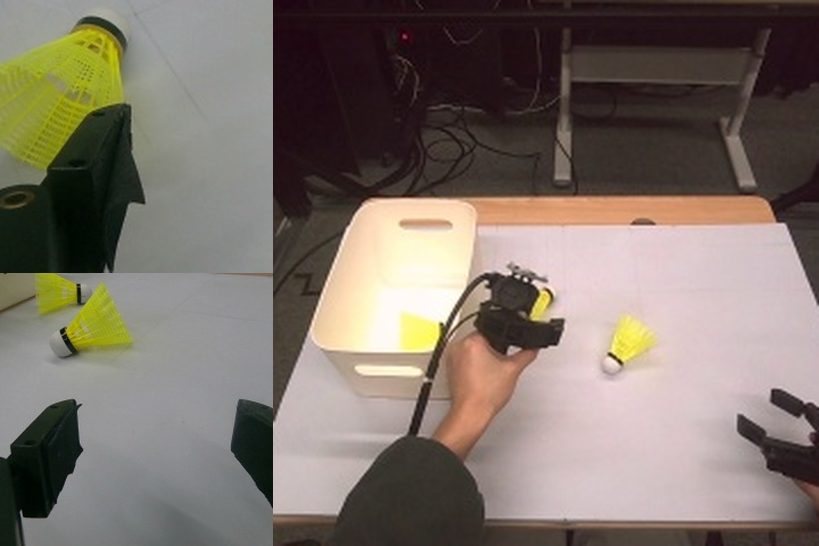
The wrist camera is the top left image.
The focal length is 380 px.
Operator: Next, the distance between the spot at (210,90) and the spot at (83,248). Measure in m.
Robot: In the real scene, the spot at (210,90) and the spot at (83,248) are separated by 0.13 m, point to point.
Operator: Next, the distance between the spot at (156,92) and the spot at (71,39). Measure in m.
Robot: In the real scene, the spot at (156,92) and the spot at (71,39) are separated by 0.05 m, point to point.
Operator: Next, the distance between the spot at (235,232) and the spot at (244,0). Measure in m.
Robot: In the real scene, the spot at (235,232) and the spot at (244,0) are separated by 0.14 m, point to point.
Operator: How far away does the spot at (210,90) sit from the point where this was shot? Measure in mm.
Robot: The spot at (210,90) sits 197 mm from the camera.
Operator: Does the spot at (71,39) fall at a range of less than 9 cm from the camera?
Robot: No.
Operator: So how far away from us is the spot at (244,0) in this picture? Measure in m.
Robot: The distance from the camera to the spot at (244,0) is 0.22 m.
